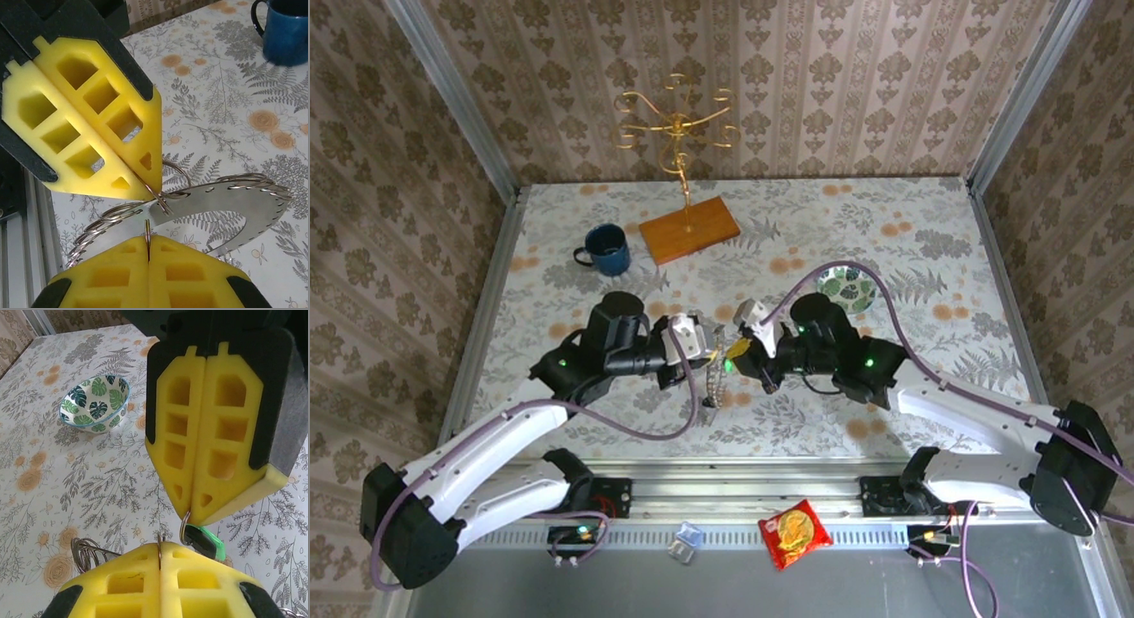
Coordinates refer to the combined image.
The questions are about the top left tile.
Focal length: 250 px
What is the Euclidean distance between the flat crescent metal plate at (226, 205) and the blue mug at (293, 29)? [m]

~0.356 m

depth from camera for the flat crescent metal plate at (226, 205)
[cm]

~12.7 cm

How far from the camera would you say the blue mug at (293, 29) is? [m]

~0.366 m

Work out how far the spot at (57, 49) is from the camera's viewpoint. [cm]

~7.7 cm

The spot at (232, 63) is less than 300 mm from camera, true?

no

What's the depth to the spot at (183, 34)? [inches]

~20.9 in

